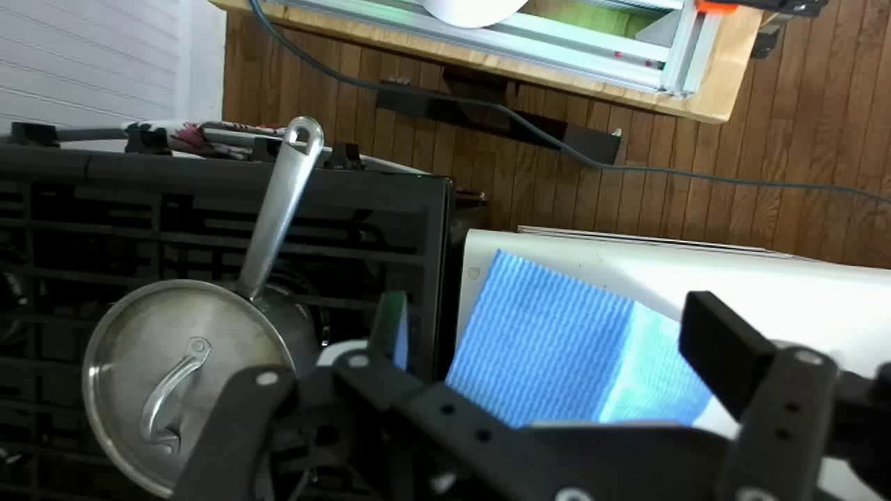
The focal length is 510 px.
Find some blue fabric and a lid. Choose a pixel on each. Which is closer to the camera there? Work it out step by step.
Blue fabric: pixel (567, 357), depth ≈ 46.5 cm
Lid: pixel (181, 335), depth ≈ 42.1 cm
Comparison: 42.1 < 46.5
Answer: lid
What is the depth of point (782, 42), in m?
1.272
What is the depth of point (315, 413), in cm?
11.1
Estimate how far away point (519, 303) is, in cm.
47.5
